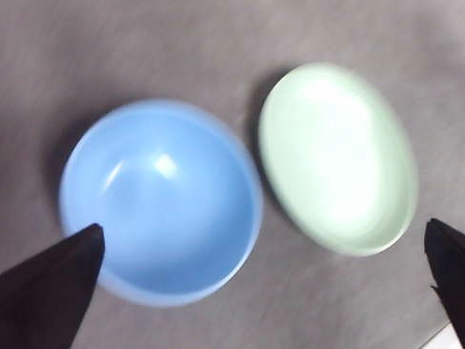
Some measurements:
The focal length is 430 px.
Q: lateral offset of the blue bowl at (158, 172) from the end effector's fingertips. No need to be exact. Tell me briefly. Looks like 9 cm left.
Q: lateral offset of the green plate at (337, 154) from the end effector's fingertips. No need to be exact. Tell me briefly. 8 cm right, more or less.
I want to know how far the blue bowl is from the camera. No need to be exact. Answer in a sentence. Its depth is about 35 cm.
